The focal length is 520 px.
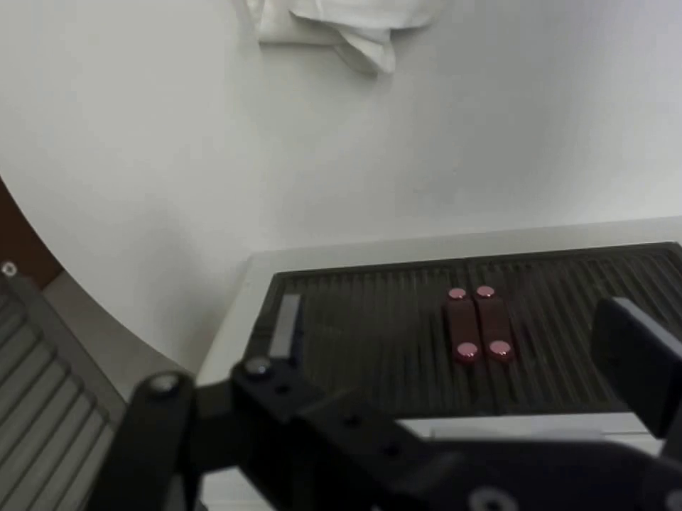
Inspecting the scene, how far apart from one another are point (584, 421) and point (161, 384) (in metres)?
0.310

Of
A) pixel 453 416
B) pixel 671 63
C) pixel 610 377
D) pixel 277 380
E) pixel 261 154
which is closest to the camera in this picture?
pixel 277 380

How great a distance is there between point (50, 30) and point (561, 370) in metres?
0.548

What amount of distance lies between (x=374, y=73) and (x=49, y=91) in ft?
1.090

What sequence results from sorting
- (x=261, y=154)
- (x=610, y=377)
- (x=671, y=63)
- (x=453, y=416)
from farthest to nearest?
(x=261, y=154)
(x=671, y=63)
(x=453, y=416)
(x=610, y=377)

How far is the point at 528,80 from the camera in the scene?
0.475 m

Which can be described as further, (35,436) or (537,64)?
(537,64)

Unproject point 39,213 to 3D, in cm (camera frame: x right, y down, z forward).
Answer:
(-35.5, -4.9, 62.4)

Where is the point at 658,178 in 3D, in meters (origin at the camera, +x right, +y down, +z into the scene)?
(0.312, -0.076, 0.506)

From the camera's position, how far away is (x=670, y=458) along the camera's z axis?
0.264ft

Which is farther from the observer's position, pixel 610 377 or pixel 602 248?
pixel 602 248

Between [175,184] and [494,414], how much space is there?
1.352ft

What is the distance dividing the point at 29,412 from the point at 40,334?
0.035 m

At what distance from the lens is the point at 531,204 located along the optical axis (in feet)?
1.766

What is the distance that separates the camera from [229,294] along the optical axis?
656 millimetres

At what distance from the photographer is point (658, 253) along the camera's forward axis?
0.478 metres

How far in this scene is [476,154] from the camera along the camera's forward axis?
1.700 feet

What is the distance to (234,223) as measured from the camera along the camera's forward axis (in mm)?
599

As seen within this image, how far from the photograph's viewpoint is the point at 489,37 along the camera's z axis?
46.0cm

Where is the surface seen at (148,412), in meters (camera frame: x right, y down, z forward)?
(-0.037, 0.030, 0.100)

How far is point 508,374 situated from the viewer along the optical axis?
15.14 inches

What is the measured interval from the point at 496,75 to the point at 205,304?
0.436 metres
